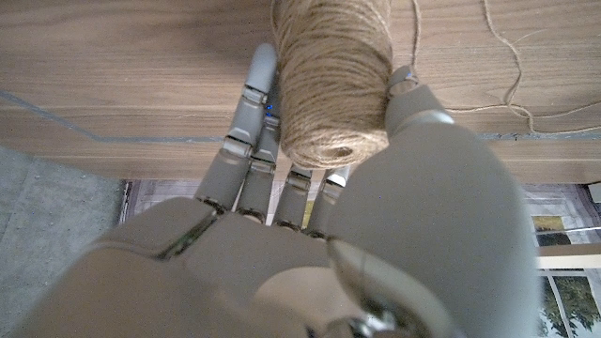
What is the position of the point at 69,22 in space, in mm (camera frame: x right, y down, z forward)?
(-180, -109, 160)

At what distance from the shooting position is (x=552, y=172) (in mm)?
460

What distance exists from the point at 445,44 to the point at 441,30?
15 mm

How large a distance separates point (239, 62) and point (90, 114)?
0.245 meters

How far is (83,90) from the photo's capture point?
235 mm

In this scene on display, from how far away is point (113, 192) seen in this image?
0.614 meters

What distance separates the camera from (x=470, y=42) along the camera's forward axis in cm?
16.8

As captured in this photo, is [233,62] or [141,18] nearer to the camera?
[141,18]

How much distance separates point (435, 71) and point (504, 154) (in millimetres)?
305

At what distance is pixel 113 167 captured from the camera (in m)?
0.499

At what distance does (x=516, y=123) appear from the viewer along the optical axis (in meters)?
0.278

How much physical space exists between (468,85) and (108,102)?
1.346 feet

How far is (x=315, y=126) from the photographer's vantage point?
9.2 centimetres

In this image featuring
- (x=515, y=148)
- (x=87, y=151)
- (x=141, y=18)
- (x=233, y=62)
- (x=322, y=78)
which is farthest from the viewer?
(x=87, y=151)

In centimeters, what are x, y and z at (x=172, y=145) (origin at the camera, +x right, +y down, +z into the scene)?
(-23.4, -5.1, 36.9)

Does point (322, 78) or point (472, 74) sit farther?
point (472, 74)

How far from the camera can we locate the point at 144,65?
0.651 feet

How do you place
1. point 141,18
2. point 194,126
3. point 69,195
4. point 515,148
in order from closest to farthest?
point 141,18 → point 194,126 → point 515,148 → point 69,195

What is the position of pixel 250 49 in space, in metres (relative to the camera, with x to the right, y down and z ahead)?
(-0.047, -0.101, 0.179)

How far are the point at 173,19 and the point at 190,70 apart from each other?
5.2 cm

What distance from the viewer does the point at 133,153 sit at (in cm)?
41.3

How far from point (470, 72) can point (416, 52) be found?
6.7 centimetres

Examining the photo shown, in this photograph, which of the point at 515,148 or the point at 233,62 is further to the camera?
the point at 515,148
